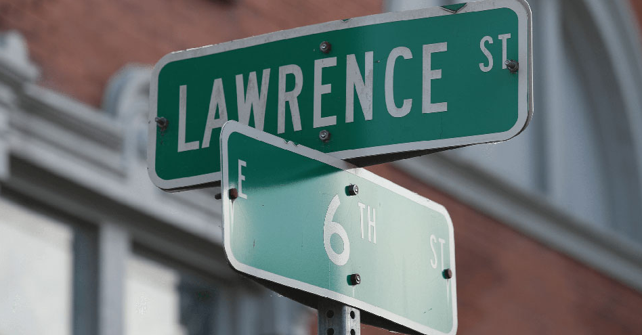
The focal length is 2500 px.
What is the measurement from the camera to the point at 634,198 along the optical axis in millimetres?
20971

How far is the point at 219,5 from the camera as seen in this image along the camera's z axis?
14300 mm

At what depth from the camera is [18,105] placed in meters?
11.7

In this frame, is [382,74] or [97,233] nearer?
[382,74]

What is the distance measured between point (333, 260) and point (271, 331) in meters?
8.42

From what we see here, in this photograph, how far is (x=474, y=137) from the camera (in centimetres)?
570

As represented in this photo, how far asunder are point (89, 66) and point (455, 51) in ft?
22.7

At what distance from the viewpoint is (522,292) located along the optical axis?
58.5 feet

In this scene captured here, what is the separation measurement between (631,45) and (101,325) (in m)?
9.42

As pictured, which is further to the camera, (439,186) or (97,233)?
(439,186)

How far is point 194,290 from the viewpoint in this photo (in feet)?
45.3

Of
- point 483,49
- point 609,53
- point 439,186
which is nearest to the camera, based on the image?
point 483,49

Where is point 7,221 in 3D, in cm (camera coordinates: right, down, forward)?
(-149, 26, 1190)

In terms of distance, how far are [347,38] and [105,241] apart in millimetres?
6755

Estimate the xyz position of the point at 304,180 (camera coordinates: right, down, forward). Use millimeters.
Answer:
(-37, 29, 5660)

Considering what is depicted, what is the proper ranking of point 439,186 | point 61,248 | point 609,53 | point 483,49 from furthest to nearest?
point 609,53
point 439,186
point 61,248
point 483,49

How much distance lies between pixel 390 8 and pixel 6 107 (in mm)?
5752

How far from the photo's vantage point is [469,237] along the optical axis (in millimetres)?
17132

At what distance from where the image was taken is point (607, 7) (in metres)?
20.6

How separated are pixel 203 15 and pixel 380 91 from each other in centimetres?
829

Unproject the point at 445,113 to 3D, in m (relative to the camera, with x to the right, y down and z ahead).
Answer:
(0.29, -0.13, 5.78)

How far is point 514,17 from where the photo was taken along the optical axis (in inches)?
230
